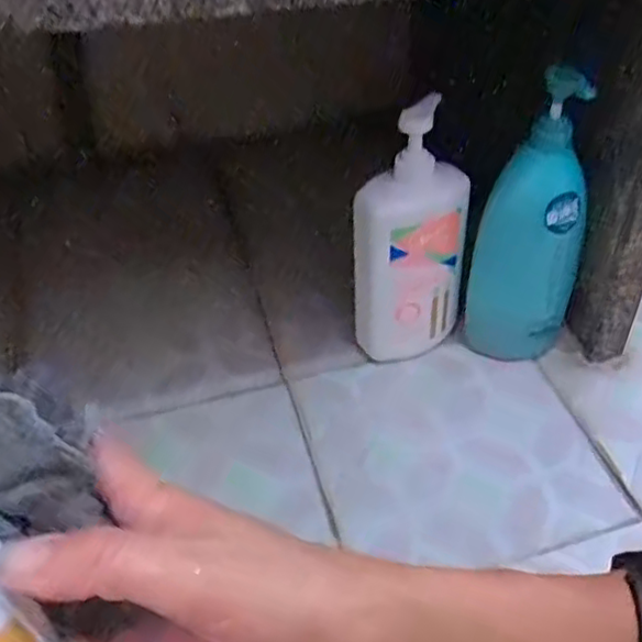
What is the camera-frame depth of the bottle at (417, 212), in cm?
67.8
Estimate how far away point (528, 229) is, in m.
0.639
